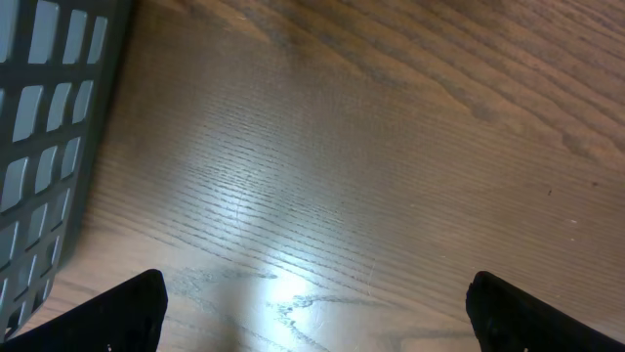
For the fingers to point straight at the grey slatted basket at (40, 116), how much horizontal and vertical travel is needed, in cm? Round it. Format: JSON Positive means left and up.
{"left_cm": 13, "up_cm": 3}

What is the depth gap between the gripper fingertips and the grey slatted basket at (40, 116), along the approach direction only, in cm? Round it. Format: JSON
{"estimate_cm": 8}

